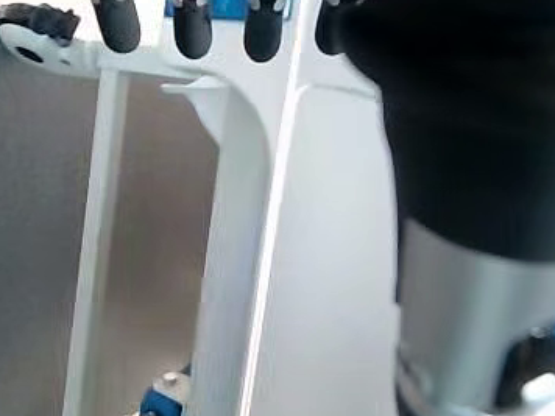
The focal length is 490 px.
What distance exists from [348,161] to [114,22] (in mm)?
213

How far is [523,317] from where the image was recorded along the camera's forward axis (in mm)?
68

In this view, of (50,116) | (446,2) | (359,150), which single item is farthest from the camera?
(50,116)

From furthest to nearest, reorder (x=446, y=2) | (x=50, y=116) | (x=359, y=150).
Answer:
(x=50, y=116)
(x=359, y=150)
(x=446, y=2)

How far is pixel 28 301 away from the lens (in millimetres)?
770

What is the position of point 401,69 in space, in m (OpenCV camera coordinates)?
(0.015, -0.017, 0.063)

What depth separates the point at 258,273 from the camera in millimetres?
361

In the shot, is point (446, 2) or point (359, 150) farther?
point (359, 150)

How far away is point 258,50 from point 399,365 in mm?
137

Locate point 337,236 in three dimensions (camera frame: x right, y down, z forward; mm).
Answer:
(42, 20, 346)

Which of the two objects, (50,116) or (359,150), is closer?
(359,150)

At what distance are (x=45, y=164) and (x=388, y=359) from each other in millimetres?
620

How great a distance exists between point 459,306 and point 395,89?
0.032m

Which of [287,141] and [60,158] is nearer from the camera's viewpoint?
[287,141]

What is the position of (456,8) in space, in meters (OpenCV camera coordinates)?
(0.019, -0.022, 0.055)

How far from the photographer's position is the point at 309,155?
13.85 inches

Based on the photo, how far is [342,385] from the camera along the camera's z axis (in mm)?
349

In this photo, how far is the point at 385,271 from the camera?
337 millimetres

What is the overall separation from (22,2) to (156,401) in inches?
20.05

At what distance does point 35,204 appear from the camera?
739mm

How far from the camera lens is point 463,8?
0.178 feet

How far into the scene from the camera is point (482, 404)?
0.250ft

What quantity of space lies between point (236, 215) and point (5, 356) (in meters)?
0.589
